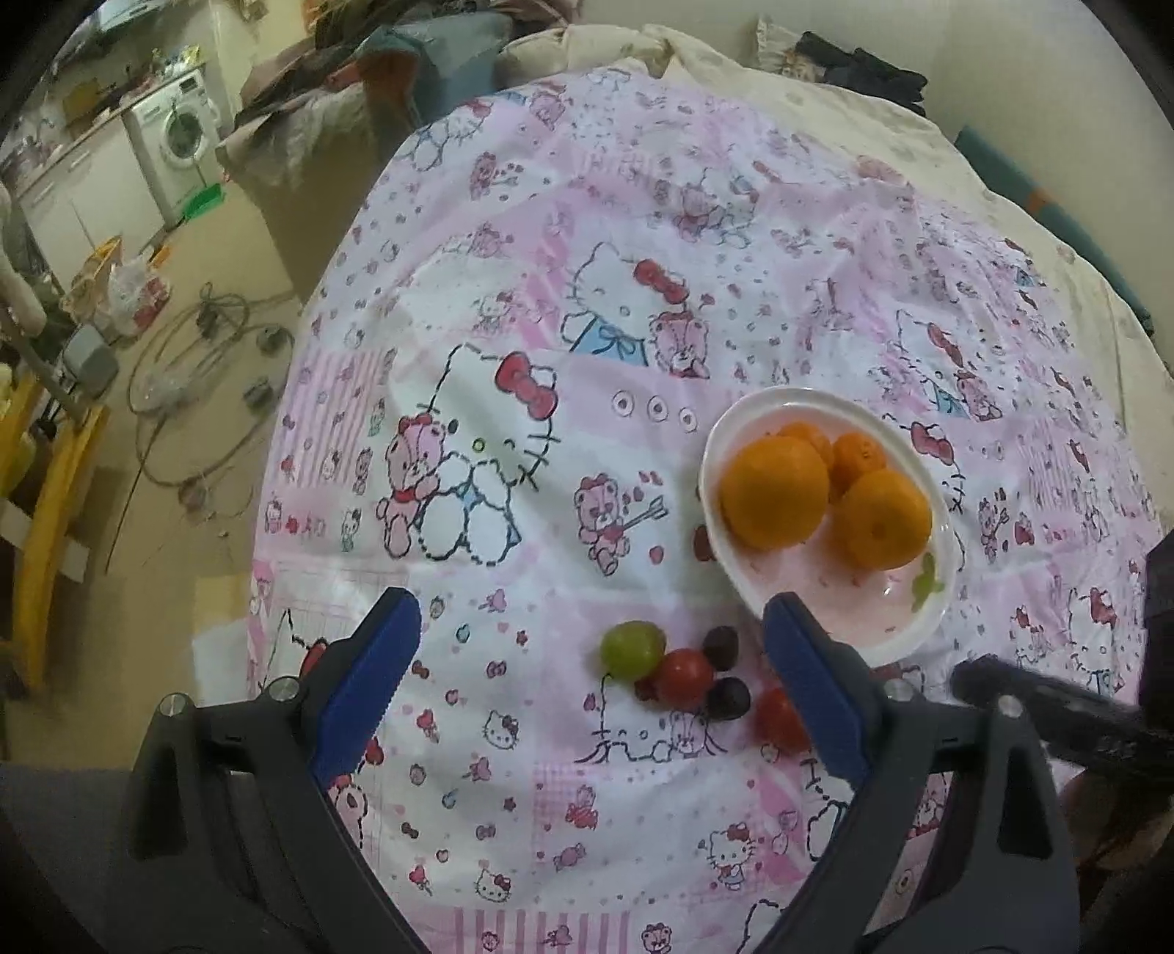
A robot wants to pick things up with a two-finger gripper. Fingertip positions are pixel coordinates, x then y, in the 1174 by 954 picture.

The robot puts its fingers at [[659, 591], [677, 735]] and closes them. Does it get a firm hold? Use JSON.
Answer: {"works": true}

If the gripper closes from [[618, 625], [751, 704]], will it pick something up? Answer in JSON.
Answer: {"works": false, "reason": "finger_hits_object"}

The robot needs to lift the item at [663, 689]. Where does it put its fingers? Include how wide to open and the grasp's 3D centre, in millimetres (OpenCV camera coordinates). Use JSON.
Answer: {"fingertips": [[663, 727], [674, 608]], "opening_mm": 61, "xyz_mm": [39, 97, 207]}

